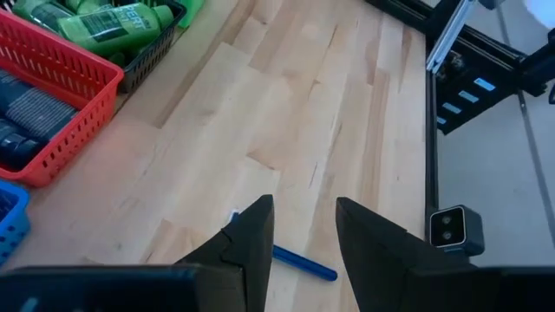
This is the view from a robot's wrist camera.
tcp to the black basket near (x=145, y=61) along the approach axis, how far
Answer:
Around 7.2 inches forward.
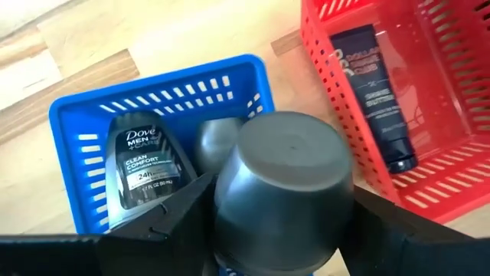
tcp to the red basket near (x=432, y=33) along the approach axis, how far
Answer:
Around 3.8 inches forward.
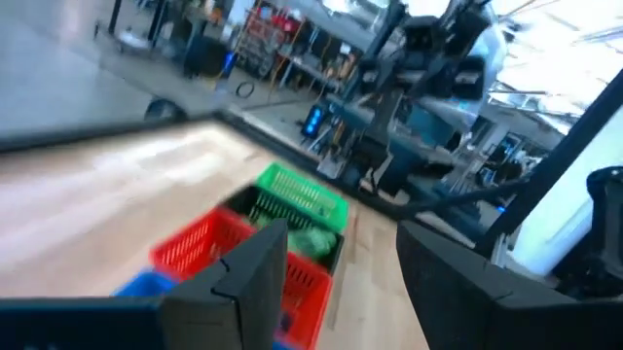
tcp to the red basket near (x=187, y=253) along the approach axis, how far
Answer:
Around 6.6 inches forward.
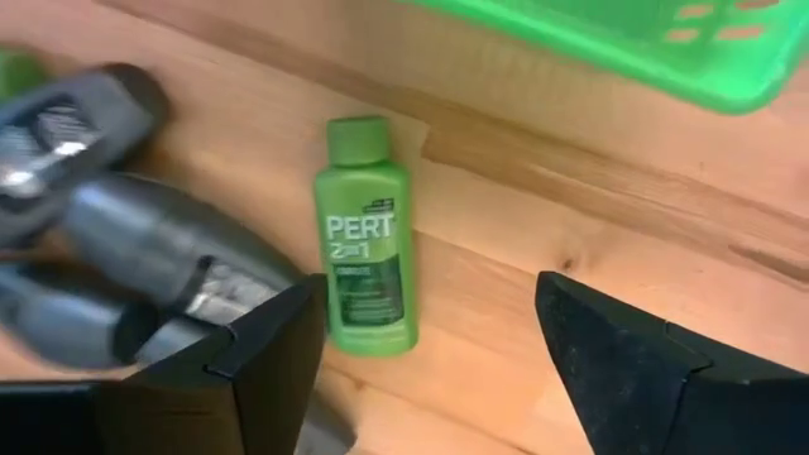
tcp to the green bottle near (x=363, y=185) along the approach axis, how far
Answer:
Around 1.8 inches forward.
